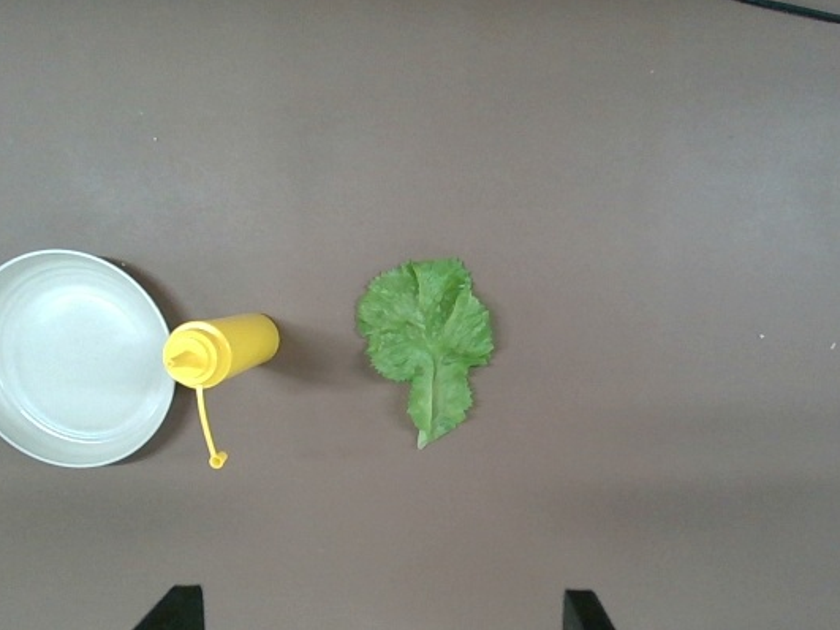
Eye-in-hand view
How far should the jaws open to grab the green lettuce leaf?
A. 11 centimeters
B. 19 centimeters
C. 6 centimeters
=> A.
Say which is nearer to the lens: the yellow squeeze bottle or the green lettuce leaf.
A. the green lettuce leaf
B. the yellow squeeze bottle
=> B.
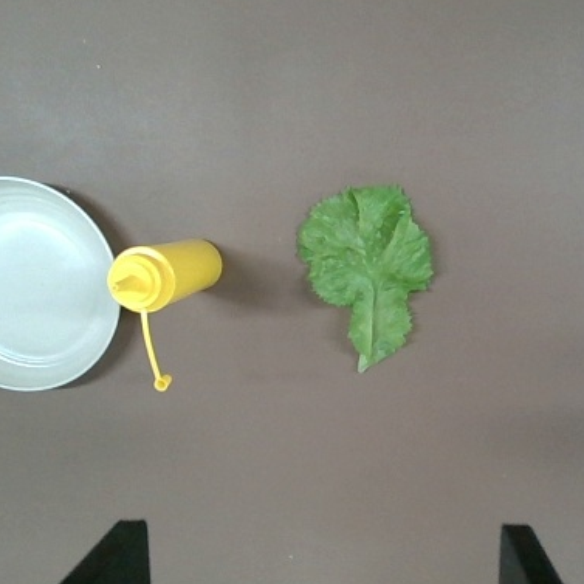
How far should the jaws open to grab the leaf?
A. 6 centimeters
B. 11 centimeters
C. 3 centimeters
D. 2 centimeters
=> B.
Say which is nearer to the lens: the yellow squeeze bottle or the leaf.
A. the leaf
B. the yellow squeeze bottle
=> B.
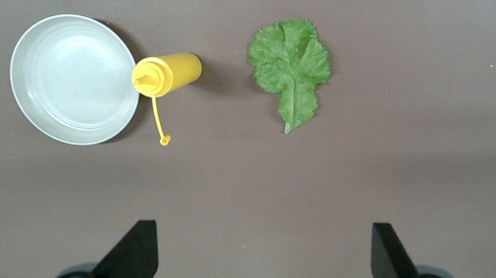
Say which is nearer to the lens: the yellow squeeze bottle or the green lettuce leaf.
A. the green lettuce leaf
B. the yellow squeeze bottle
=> B.
